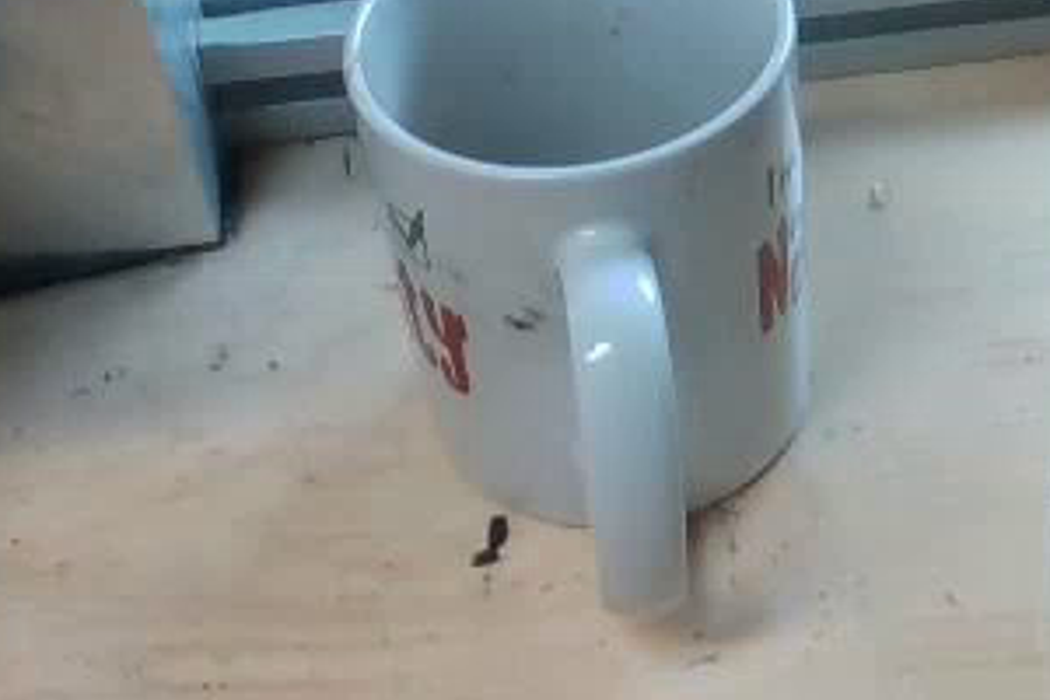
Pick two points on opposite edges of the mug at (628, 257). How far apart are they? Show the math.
Physical size ≈ 7.7 cm
Opposite edges: (398, 267), (803, 251)
Size in the image = √((803 - 398)² + (267 - 251)²) = 405 px
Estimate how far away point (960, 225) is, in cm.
49.1
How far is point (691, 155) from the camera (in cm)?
36.6
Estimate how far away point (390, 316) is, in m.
0.482
